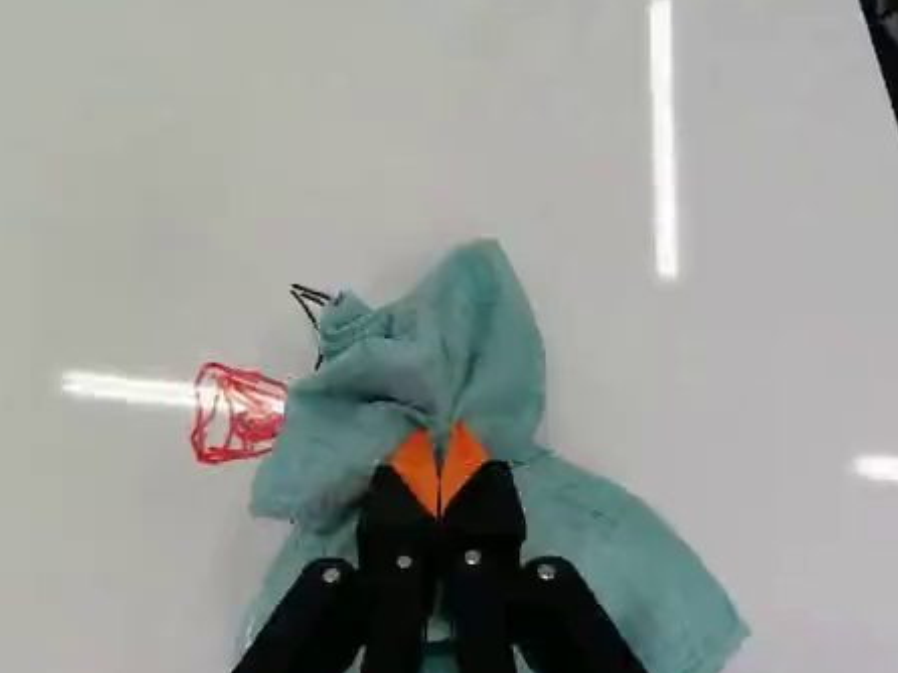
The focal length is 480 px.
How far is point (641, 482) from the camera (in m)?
0.225
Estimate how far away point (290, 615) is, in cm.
11.2
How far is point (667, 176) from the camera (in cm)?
27.4
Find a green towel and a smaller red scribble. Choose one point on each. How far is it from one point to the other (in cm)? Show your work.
Green towel: at (445, 355), depth ≈ 20.6 cm
Smaller red scribble: at (240, 401), depth ≈ 22.7 cm
Difference in the image plane ≈ 9.9 cm
Depth difference = 22.7 − 20.6 = 2.1 cm
Straight-line distance = √(difference in the image plane² + depth difference²) = √(9.9² + 2.1²) = 10.1 cm
